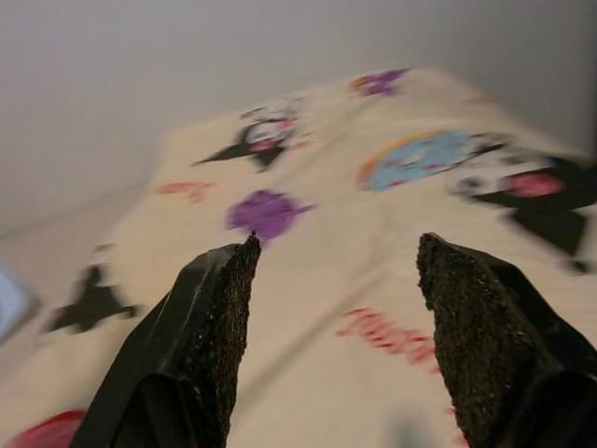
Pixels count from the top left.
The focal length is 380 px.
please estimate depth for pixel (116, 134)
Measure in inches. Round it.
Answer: 34in
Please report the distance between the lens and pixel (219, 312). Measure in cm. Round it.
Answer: 7cm
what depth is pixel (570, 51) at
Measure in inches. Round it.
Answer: 33in
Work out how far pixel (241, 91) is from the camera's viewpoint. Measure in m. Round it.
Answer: 0.83m
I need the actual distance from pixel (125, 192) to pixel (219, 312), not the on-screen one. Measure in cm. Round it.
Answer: 92cm
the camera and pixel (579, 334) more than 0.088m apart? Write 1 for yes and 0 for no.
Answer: 0
